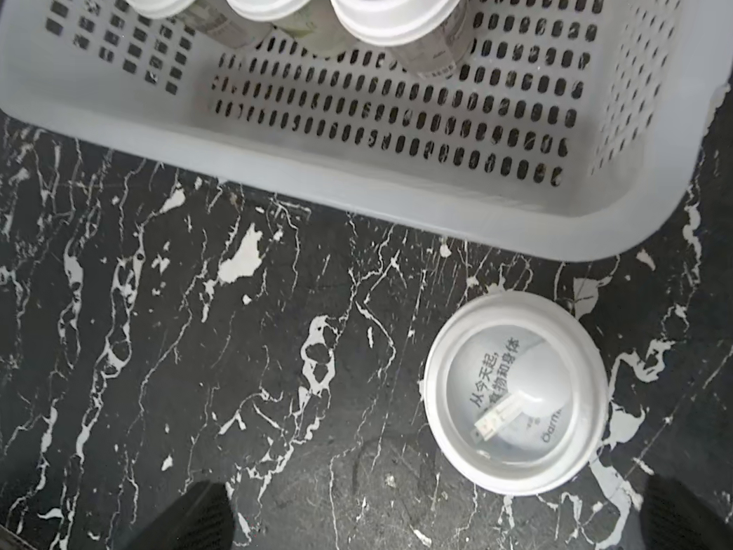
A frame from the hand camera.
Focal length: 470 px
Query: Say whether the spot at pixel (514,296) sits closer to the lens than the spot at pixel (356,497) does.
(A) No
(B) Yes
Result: (B)
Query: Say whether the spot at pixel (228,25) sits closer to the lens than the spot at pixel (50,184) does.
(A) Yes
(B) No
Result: (A)
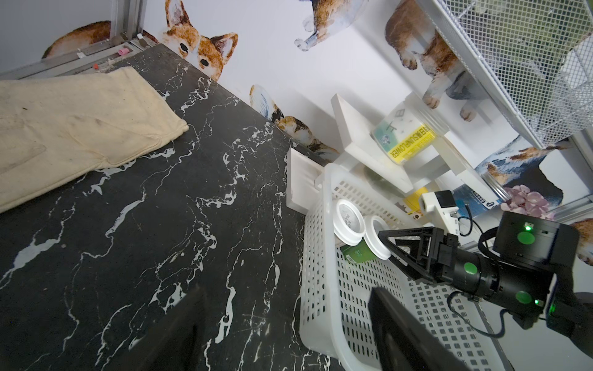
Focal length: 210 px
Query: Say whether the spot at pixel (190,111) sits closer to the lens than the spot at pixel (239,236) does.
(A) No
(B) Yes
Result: (A)
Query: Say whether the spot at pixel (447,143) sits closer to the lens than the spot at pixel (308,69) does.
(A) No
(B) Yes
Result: (B)
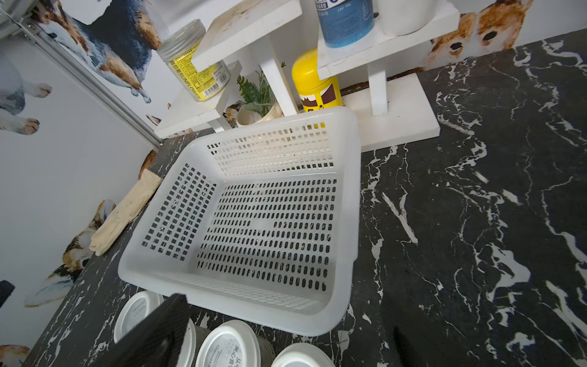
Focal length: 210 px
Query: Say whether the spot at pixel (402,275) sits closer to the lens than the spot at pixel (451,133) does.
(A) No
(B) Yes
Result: (B)
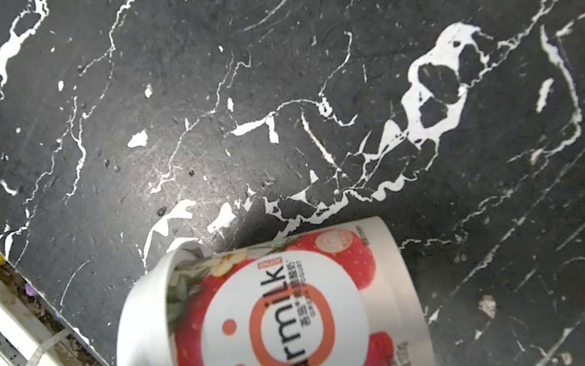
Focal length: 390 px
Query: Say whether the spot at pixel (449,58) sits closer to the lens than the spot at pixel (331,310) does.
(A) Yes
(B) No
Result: (B)
